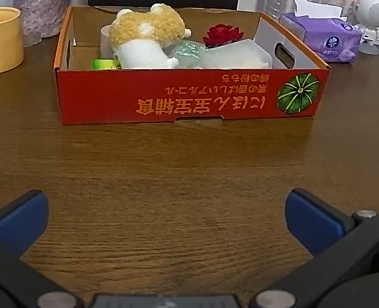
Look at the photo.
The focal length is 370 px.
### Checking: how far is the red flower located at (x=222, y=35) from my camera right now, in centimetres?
52.2 cm

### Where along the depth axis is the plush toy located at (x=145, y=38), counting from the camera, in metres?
0.445 m

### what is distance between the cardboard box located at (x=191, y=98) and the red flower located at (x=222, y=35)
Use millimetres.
154 mm

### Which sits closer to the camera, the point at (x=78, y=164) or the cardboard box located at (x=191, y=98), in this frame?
The point at (x=78, y=164)

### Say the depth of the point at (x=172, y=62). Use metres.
0.444 m

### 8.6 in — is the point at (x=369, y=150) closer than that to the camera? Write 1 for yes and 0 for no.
0

